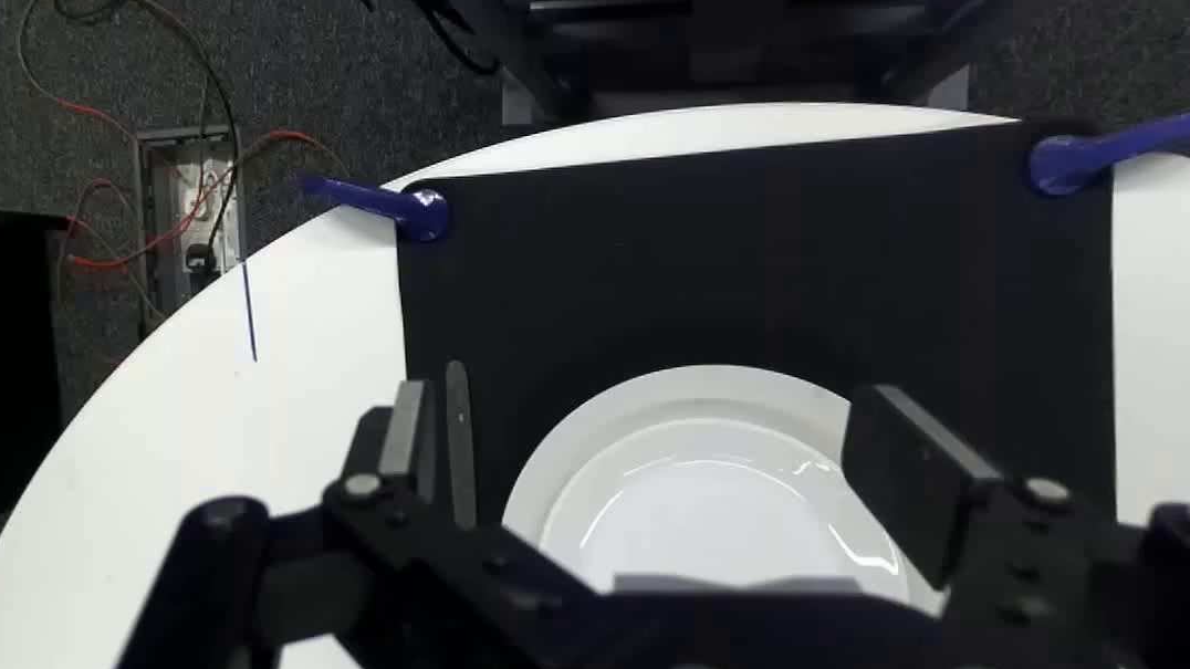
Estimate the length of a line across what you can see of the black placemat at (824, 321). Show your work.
True span ≈ 36.9 cm
Edges: (405, 327), (1110, 318)
Span in pixels = √((1110 − 405)² + (327 − 318)²) = 705 px
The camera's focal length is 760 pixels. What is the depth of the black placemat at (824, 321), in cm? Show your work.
Depth = focal length × true span / span in pixels = 760 × 36.9 / 705 = 39.8 cm
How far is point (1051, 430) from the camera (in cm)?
38.4
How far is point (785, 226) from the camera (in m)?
0.41
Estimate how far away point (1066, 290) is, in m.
0.38
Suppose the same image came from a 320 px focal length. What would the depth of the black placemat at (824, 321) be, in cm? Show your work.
Depth = focal length × true span / span in pixels = 320 × 36.9 / 705 = 16.7 cm
